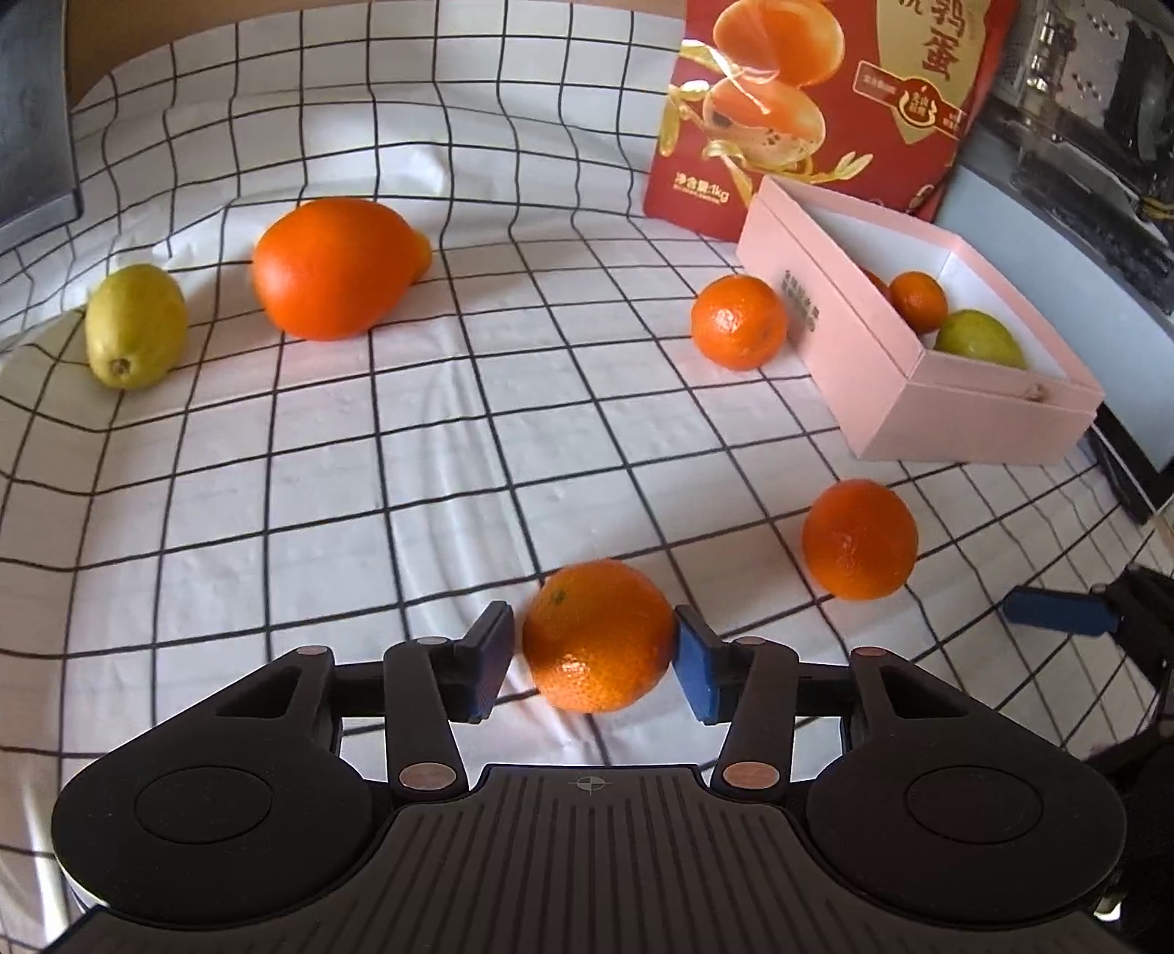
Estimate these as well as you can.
Suppose the yellow-green fruit near (976,336) and the orange fruit near (596,630) switched positions. On which side of the yellow-green fruit near (976,336) would the orange fruit near (596,630) then be, left or right? Answer: Right.
Suppose a haze effect is added that grows stronger toward the bottom of the picture; which of the yellow-green fruit near (976,336) or the orange fruit near (596,630) looks hazier? Answer: The orange fruit.
In a horizontally mirrored copy of this shot, the yellow-green fruit near (976,336) sits on which side of the orange fruit near (596,630), left or right? Answer: Left.
